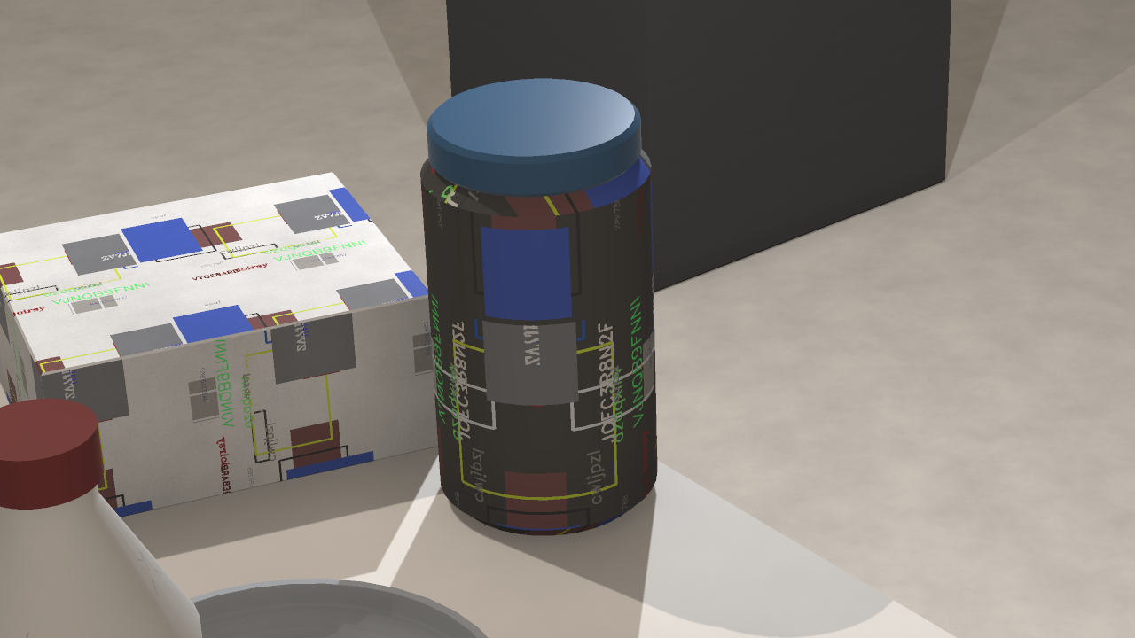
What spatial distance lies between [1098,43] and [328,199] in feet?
7.417

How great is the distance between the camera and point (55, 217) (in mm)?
2789

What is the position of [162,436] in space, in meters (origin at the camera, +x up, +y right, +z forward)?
(-0.043, -0.148, 0.936)

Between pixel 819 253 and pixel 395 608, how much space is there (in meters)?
1.848

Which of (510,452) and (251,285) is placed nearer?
(510,452)

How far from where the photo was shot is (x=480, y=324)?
88.4cm

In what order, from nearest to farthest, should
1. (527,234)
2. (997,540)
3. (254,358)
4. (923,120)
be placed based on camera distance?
(527,234) < (254,358) < (997,540) < (923,120)

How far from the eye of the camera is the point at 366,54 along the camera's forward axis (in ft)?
10.499

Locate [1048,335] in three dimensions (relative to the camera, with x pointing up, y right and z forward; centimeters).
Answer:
(-1.6, 46.3, 246.3)

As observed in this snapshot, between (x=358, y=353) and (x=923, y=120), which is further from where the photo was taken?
(x=923, y=120)

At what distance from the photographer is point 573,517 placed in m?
0.914

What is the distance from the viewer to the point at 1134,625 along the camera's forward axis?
79.48 inches

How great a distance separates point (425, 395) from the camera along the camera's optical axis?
97.1cm

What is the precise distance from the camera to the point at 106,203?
2.818 metres

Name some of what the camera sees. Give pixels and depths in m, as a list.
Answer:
- jar [541, 304]: 0.874 m

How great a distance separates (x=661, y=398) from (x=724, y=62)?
0.363 metres

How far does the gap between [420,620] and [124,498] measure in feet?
0.550

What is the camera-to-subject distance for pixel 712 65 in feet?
8.238
